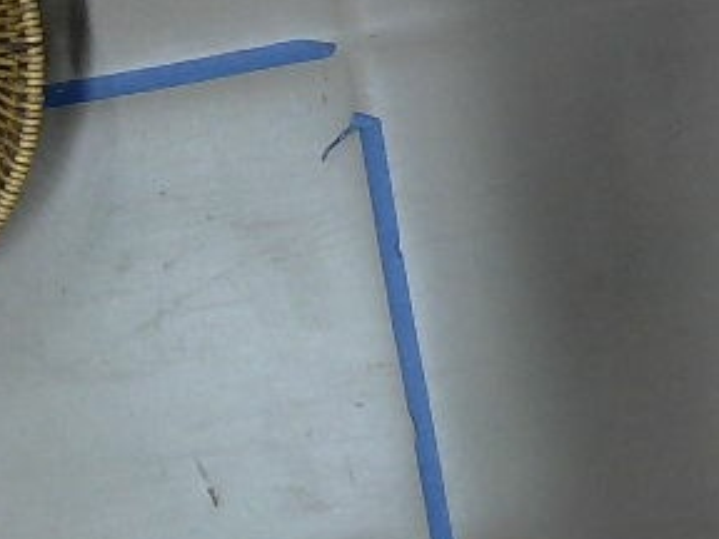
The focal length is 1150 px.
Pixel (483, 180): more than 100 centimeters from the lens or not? no
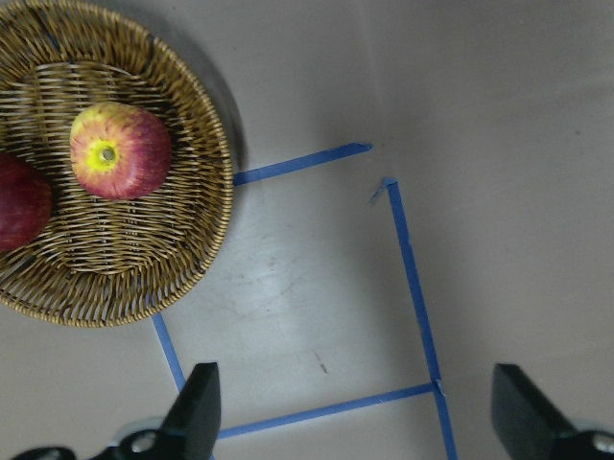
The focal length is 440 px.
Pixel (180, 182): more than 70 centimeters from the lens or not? no
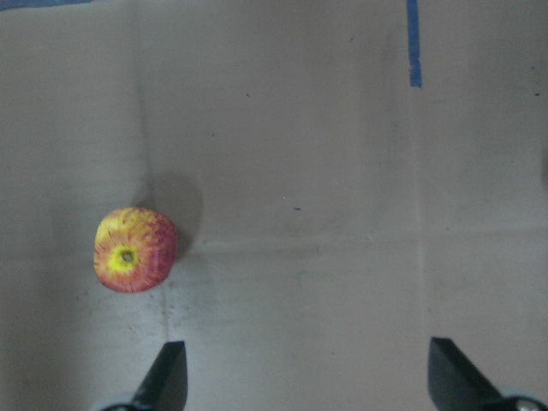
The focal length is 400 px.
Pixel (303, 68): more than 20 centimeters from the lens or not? yes
